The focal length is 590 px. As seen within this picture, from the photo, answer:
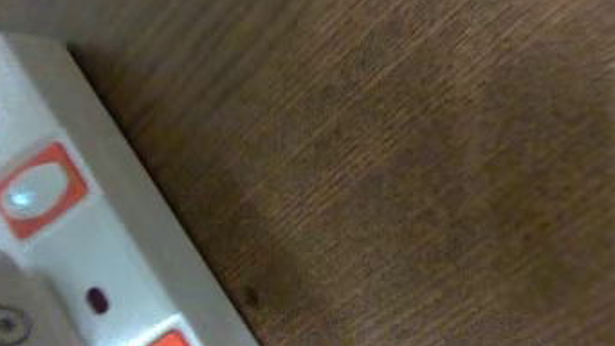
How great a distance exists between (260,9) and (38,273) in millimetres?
83

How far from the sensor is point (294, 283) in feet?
0.494

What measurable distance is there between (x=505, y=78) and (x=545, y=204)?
1.12 inches

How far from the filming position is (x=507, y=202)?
0.122 metres

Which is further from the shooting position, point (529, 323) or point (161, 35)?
point (161, 35)

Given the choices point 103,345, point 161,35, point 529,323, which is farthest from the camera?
point 161,35

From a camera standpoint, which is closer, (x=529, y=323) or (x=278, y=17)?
(x=529, y=323)

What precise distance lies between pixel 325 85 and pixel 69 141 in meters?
0.064

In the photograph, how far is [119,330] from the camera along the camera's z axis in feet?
0.471

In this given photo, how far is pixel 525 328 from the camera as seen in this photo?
122 millimetres

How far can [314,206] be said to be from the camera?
14.7 cm

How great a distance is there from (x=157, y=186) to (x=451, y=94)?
8.6 centimetres

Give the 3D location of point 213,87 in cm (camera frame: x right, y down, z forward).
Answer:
(-2.3, -2.2, 15.9)

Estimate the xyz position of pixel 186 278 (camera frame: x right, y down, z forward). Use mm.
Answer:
(-29, 26, 150)

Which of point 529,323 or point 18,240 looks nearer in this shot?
point 529,323

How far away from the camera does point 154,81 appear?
16.8cm

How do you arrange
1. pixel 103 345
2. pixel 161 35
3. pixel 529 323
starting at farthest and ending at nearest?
1. pixel 161 35
2. pixel 103 345
3. pixel 529 323

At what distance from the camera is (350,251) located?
0.468 feet

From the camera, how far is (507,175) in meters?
0.122

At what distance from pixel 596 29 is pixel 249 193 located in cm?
9.2

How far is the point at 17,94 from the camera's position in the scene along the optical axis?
0.158m

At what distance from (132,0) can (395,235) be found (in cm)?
9.7

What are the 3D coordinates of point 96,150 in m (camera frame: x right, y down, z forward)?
(-0.051, -0.005, 0.156)
